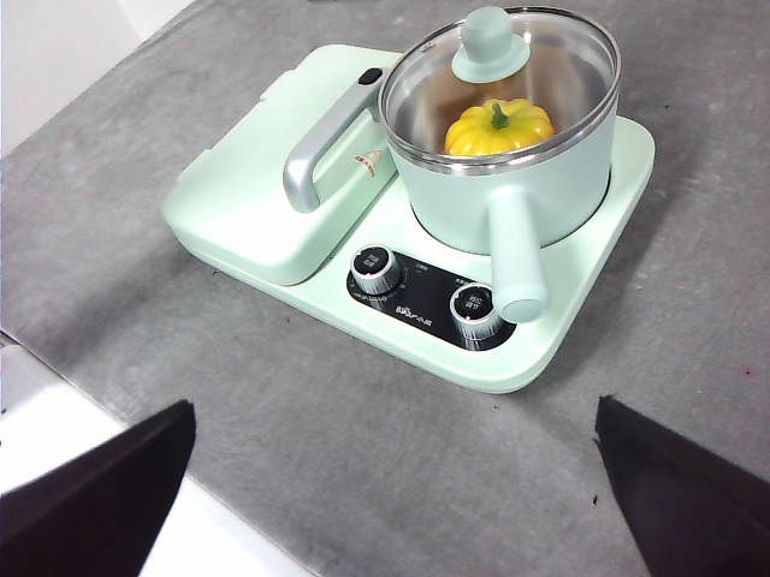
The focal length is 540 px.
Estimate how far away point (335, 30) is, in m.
0.75
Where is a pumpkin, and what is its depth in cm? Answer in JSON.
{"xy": [499, 126], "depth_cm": 38.5}
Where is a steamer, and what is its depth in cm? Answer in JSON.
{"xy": [517, 194], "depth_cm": 33.4}
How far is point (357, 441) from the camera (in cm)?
39.4
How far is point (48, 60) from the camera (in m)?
0.81
